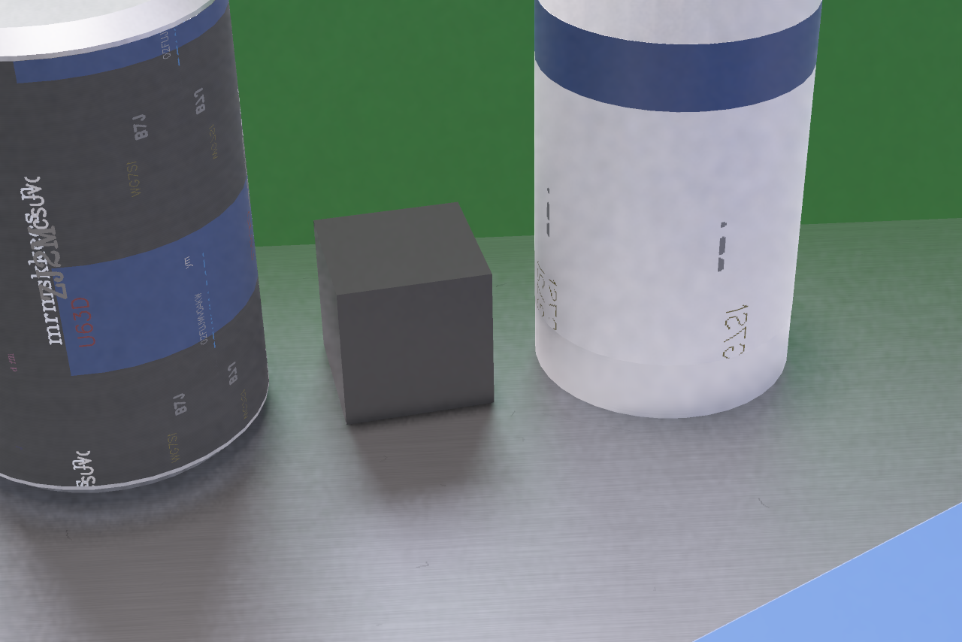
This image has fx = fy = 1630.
| the block @ column 405, row 312 distance from viewpoint | 37.0 centimeters. |
| farther item, the point at column 57, row 249 vs the point at column 465, row 249 | The point at column 465, row 249. |
| farther from camera (the point at column 509, row 19 vs the point at column 153, row 276) | The point at column 509, row 19. |
| the point at column 891, row 216 → the point at column 173, row 249 length | 51.6 centimeters. |
| line length the block @ column 405, row 312 to the point at column 201, row 293 | 4.9 centimeters. |
